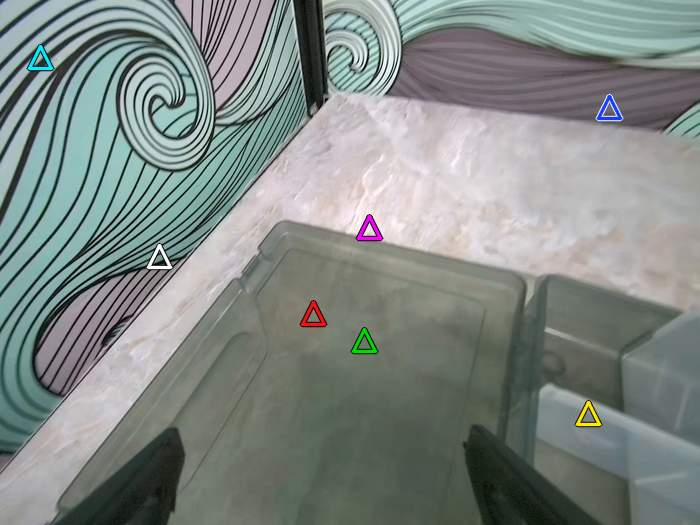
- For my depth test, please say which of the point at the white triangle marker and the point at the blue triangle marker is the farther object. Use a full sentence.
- Between the point at the white triangle marker and the point at the blue triangle marker, the object deeper in the scene is the point at the blue triangle marker.
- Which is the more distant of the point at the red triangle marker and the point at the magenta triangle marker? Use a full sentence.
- Ranking the point at the red triangle marker and the point at the magenta triangle marker by depth, the farther comes out as the point at the magenta triangle marker.
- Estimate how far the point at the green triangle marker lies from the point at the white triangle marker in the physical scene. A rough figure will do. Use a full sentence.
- A straight line from the point at the white triangle marker to the point at the green triangle marker would be 24 cm long.
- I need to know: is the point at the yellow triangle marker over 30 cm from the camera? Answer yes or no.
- No
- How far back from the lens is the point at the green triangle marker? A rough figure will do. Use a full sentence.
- Along the camera's viewing axis, the point at the green triangle marker is 22 cm out.
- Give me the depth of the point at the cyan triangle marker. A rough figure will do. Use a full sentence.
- Measured from the camera, the point at the cyan triangle marker is 18 cm away.
